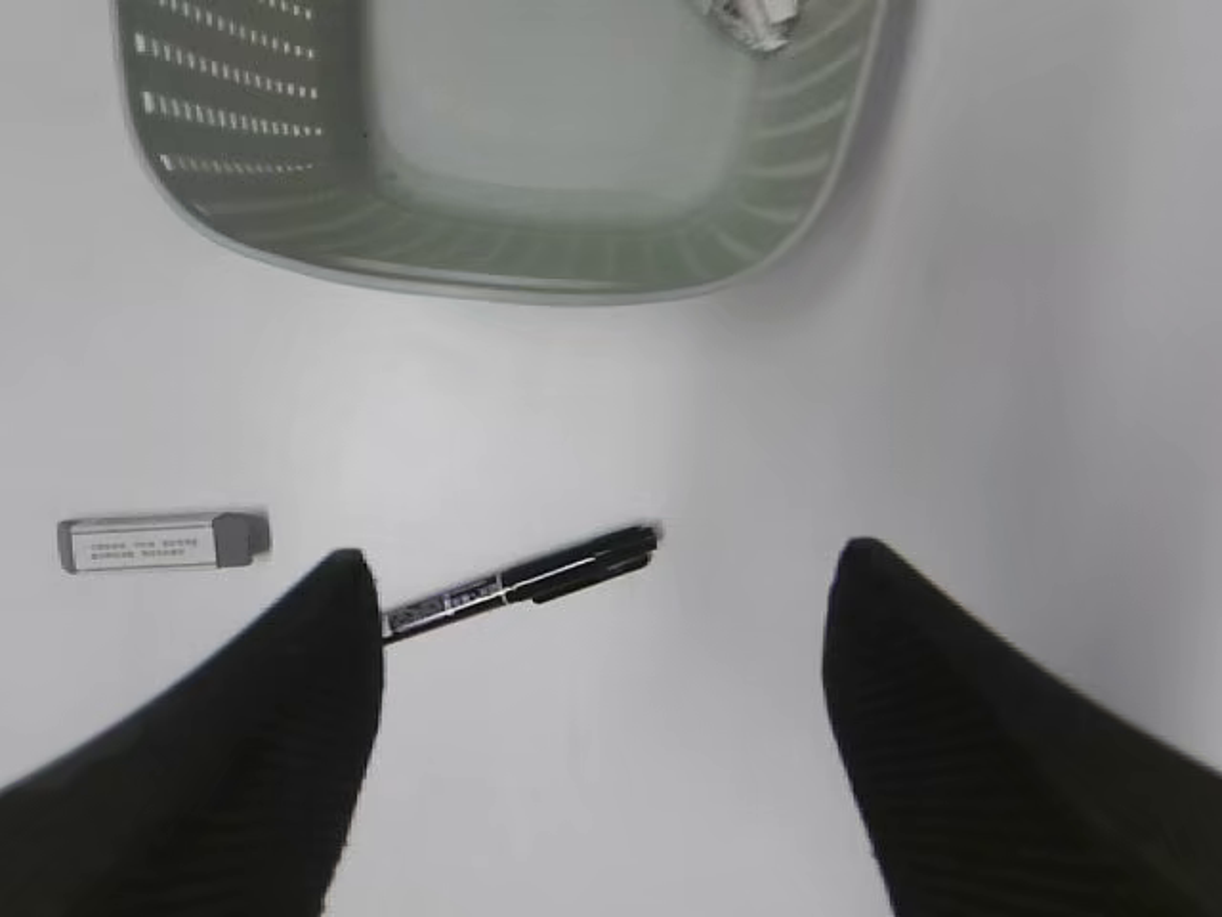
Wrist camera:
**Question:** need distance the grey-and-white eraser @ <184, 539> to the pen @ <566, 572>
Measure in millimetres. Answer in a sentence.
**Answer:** My estimate is 117 mm.

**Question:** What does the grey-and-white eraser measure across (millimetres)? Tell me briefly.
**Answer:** Looks like 16 mm.

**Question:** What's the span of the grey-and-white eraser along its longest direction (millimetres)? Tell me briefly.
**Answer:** 63 mm.

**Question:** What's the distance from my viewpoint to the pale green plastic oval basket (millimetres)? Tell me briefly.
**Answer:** 274 mm from the camera.

